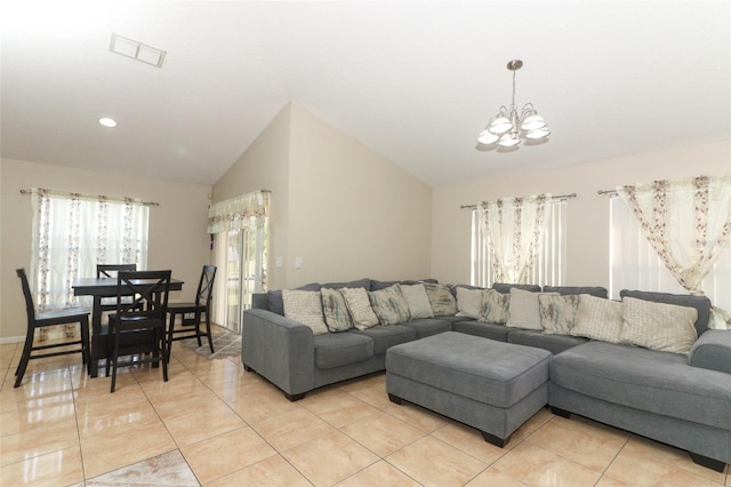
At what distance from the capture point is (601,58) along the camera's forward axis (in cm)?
261

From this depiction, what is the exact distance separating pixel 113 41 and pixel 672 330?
5.24 m

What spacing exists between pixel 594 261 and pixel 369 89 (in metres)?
3.18

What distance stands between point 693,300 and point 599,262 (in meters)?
0.93

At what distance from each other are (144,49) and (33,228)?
317 cm

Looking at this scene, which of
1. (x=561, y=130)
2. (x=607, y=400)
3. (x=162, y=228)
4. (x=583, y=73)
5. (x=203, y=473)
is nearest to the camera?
(x=203, y=473)

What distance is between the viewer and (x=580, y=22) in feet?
7.72

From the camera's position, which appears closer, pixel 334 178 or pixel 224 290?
pixel 334 178

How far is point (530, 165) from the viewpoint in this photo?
169 inches

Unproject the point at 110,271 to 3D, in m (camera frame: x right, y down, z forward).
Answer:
(-3.51, 0.38, 4.65)

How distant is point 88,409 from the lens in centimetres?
260

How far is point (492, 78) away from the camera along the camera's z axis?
2992mm

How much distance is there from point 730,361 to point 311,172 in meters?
3.92

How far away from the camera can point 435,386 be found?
8.18 ft

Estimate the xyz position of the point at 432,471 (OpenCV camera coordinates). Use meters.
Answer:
(0.38, 1.30, 1.93)

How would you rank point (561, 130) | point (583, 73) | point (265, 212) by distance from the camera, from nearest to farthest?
point (583, 73), point (561, 130), point (265, 212)

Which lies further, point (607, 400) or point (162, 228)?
point (162, 228)

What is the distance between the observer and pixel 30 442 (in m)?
2.14

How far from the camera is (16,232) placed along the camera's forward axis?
14.2ft

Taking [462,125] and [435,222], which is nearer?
[462,125]

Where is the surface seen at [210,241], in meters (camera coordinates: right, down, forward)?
(-2.68, -0.03, 5.85)

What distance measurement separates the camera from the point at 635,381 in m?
2.23

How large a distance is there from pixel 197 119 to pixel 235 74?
0.96 metres
